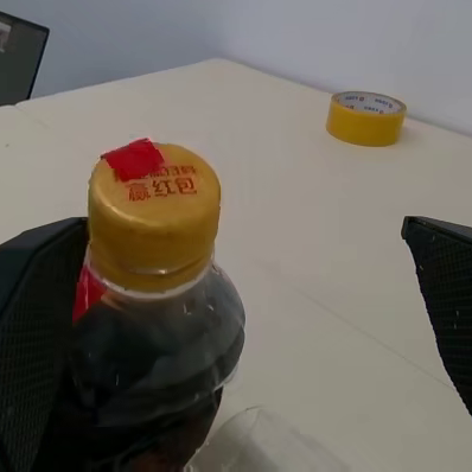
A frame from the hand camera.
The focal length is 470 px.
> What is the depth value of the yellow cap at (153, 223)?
8.7 centimeters
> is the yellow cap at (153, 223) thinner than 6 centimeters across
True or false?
True
